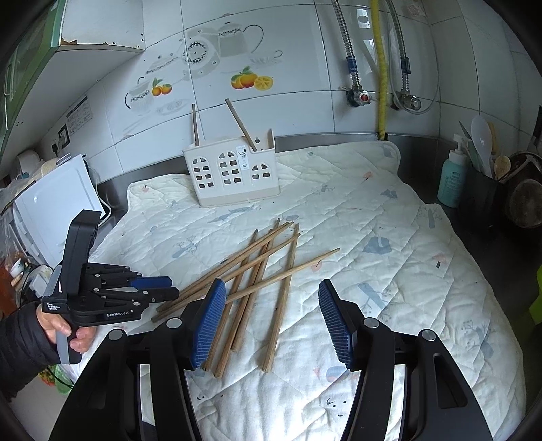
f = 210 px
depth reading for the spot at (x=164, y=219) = 18 in
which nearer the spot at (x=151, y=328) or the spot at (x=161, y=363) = The spot at (x=161, y=363)
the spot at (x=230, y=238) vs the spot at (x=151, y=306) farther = The spot at (x=230, y=238)
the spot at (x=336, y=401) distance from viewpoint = 5 in
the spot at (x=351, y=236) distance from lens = 12 in
